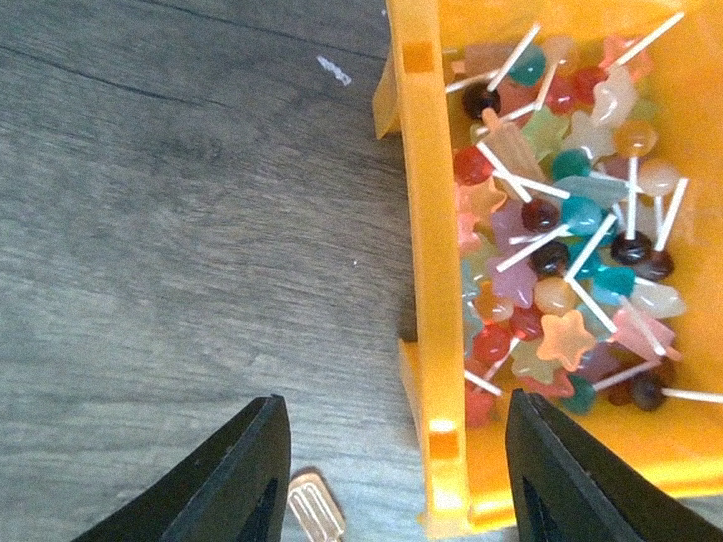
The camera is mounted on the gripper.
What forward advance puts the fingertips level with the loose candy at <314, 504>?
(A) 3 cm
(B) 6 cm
(B)
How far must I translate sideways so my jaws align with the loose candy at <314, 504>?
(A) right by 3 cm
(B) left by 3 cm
(B)
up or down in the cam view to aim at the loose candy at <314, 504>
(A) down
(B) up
(A)
